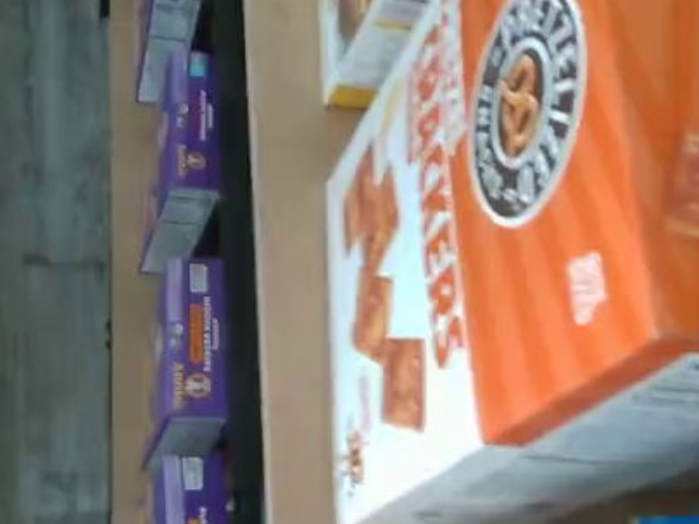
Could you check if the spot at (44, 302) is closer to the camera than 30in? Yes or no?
No.
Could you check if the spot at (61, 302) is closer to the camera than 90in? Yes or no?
Yes.
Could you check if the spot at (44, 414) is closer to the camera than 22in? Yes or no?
No.
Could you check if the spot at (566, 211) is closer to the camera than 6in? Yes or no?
No.
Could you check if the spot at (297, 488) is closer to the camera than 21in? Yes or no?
Yes.
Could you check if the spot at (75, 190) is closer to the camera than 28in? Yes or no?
No.
